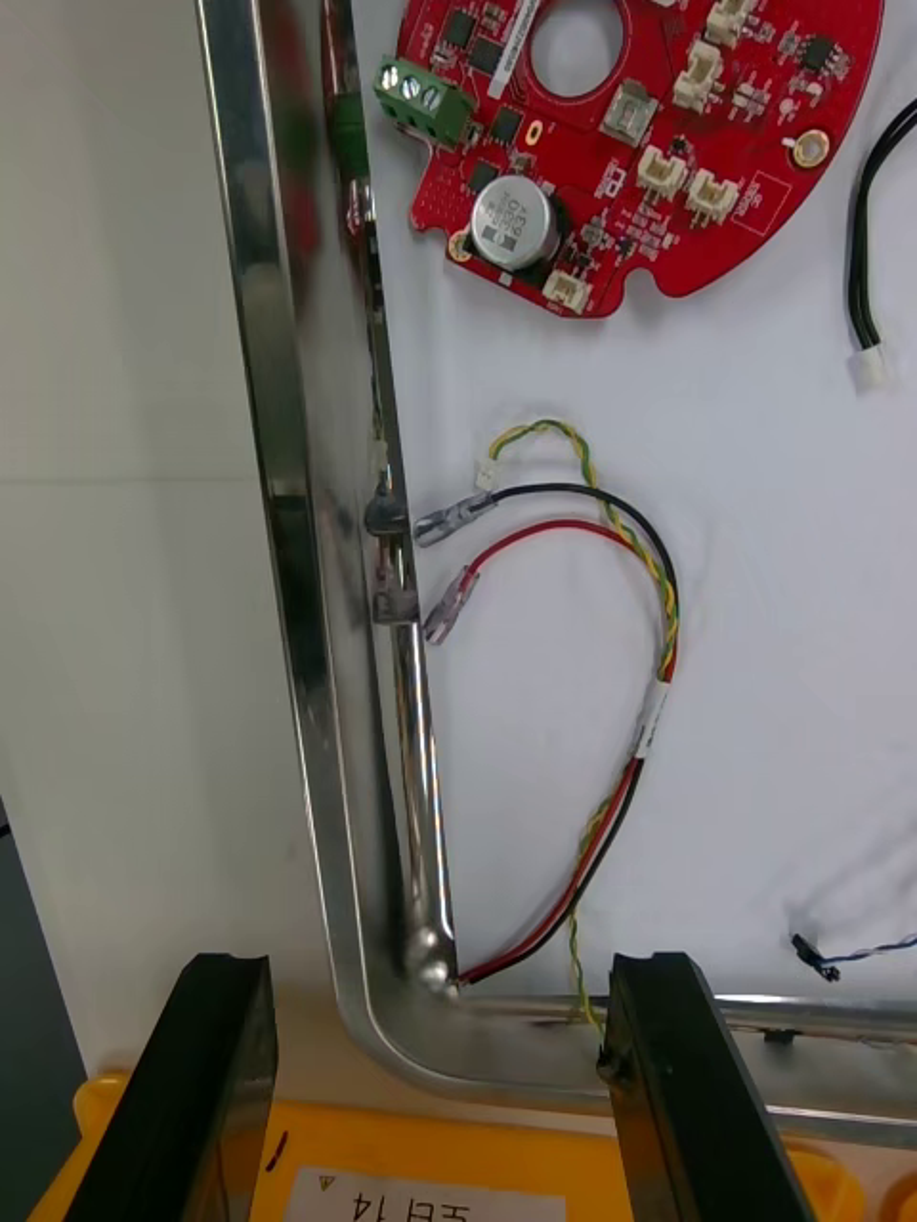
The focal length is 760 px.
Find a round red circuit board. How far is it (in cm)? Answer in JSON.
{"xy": [749, 134], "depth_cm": 14.0}
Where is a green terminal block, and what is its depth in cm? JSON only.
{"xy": [402, 90], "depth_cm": 14.5}
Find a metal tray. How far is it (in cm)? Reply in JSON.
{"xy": [310, 294], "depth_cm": 15.6}
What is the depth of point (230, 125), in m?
0.14
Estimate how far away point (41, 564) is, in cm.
21.9
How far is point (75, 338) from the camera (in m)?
0.19
